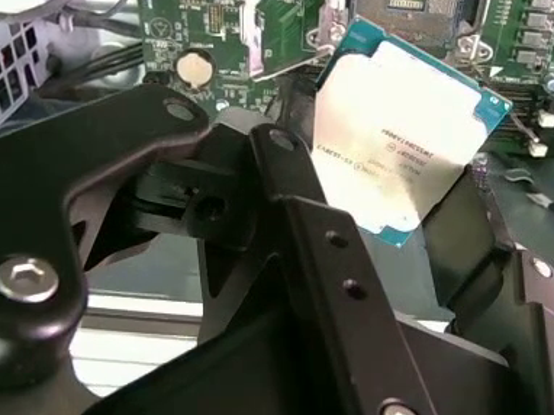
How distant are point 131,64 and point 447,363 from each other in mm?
304

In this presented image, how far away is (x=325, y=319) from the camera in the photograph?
0.07 metres

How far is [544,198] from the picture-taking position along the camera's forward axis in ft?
1.01

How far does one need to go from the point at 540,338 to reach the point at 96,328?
0.637 feet

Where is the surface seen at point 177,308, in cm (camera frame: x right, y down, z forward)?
(-3.8, 3.9, 23.2)

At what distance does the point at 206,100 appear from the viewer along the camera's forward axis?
0.34 m

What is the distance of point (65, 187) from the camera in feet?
0.26

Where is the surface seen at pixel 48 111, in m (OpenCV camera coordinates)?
(-0.130, -0.056, 0.341)

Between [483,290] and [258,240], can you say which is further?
[483,290]

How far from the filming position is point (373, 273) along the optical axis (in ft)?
0.27

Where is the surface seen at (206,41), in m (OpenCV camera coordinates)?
(-0.039, -0.092, 0.320)

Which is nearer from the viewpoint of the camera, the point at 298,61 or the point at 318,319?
the point at 318,319

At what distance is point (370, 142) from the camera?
0.14 meters

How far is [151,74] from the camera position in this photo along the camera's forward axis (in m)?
0.34

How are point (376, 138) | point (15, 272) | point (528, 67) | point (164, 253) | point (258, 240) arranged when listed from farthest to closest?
point (528, 67)
point (164, 253)
point (376, 138)
point (258, 240)
point (15, 272)

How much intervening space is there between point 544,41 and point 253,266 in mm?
266

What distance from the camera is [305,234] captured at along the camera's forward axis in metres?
0.09

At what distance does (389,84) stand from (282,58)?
0.644 feet

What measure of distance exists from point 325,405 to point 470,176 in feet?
0.30

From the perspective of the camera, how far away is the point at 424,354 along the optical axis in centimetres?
8.3

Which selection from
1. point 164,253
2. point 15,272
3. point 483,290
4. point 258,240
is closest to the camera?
point 15,272

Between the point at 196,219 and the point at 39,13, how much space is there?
18.1 centimetres
